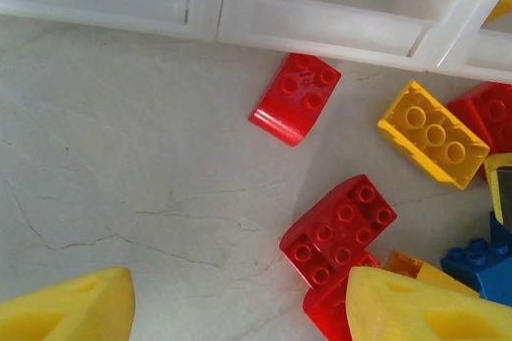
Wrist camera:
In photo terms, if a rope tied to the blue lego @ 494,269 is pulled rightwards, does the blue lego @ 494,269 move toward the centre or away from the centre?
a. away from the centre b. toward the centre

a

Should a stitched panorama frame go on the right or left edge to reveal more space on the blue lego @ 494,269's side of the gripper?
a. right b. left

a

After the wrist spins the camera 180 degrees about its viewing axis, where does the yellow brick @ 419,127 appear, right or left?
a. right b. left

b

